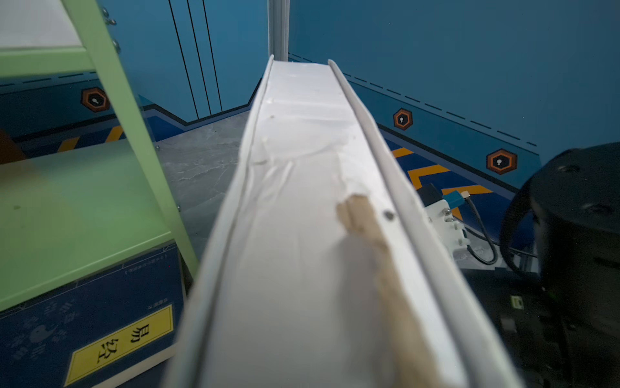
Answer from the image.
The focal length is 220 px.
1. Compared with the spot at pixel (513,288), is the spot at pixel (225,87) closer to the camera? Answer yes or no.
No
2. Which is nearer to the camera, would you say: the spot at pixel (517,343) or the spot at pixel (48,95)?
spot at pixel (517,343)
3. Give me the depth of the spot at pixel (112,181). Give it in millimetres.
259
